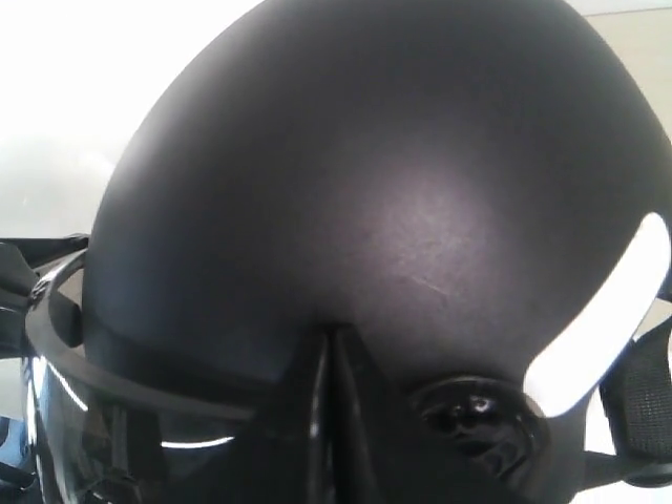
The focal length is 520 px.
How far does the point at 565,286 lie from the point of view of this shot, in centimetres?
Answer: 12.5 centimetres
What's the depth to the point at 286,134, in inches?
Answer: 5.1 inches
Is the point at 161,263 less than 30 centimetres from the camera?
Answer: yes
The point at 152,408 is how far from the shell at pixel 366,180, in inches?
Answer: 2.9 inches
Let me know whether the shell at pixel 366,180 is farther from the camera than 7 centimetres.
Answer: yes
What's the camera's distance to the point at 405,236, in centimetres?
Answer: 12.2 centimetres
